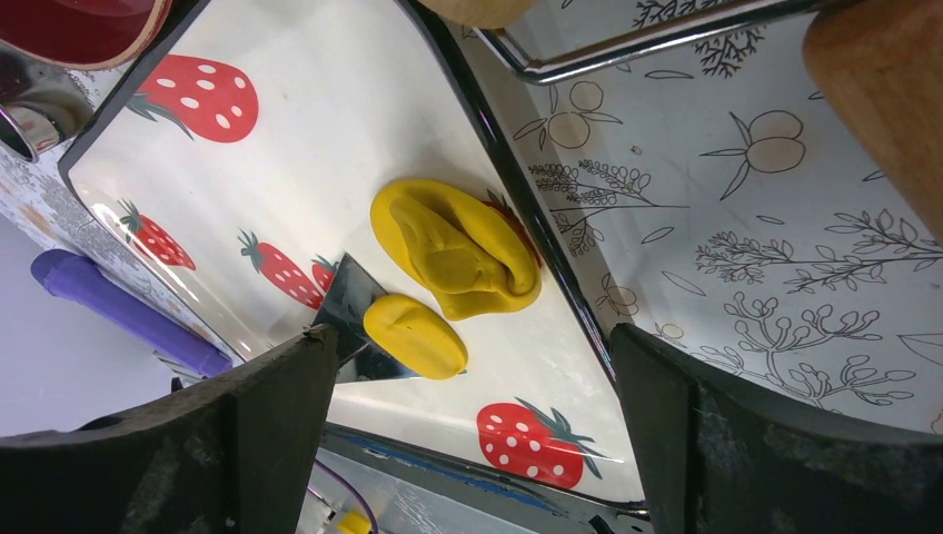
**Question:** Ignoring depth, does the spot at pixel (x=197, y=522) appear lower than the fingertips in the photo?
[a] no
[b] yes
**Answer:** [b]

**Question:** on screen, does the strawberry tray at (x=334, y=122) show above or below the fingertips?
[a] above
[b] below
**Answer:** [a]

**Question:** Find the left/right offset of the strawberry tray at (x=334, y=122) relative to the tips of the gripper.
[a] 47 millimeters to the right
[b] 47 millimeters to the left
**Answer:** [b]

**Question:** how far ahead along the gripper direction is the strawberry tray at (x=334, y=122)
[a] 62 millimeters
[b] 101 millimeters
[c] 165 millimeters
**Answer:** [a]

